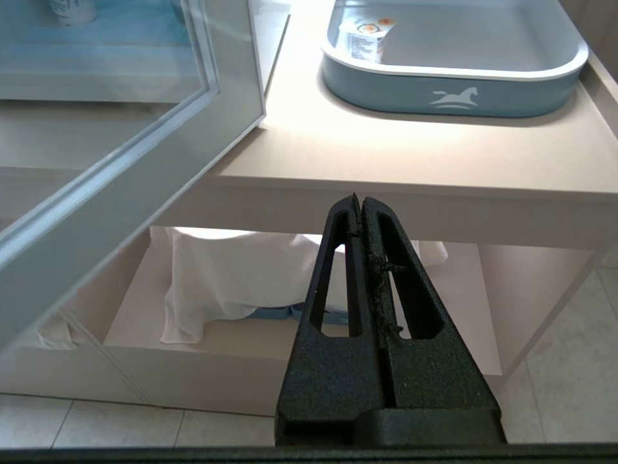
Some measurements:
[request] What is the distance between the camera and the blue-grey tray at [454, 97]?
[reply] The blue-grey tray at [454, 97] is at a depth of 504 mm.
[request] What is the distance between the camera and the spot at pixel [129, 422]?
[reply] The spot at pixel [129, 422] is at a depth of 1176 mm.
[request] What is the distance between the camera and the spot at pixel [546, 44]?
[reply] The spot at pixel [546, 44] is at a depth of 599 mm.
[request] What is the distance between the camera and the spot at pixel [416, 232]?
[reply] The spot at pixel [416, 232] is at a depth of 498 mm.
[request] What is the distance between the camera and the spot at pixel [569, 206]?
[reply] The spot at pixel [569, 206] is at a depth of 447 mm.
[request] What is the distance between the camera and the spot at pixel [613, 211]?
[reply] The spot at pixel [613, 211] is at a depth of 449 mm.
